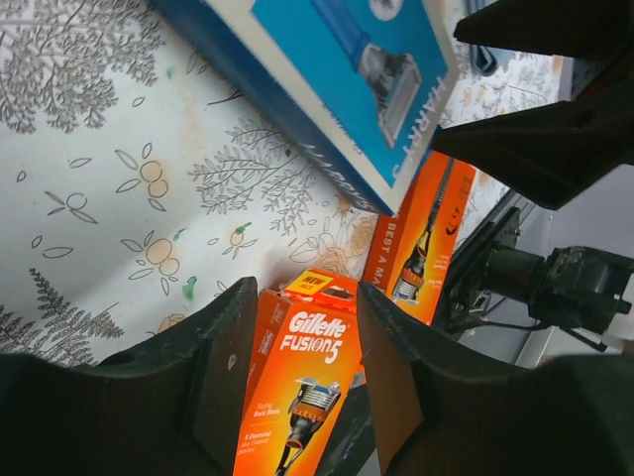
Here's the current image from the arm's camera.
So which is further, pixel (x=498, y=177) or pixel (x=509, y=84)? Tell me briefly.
Farther: pixel (x=509, y=84)
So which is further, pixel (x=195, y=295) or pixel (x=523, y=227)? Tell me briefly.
Farther: pixel (x=523, y=227)
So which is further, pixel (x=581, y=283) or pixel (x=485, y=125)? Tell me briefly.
Farther: pixel (x=581, y=283)
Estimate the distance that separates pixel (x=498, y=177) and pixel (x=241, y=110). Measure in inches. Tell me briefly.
Straight line: 5.9 inches.
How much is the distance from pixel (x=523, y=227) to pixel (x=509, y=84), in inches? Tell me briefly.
Approximately 10.3 inches.
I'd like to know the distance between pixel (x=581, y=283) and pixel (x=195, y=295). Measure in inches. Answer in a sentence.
The distance is about 15.5 inches.
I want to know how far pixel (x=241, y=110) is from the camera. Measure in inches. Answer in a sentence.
I'd say 7.4 inches.
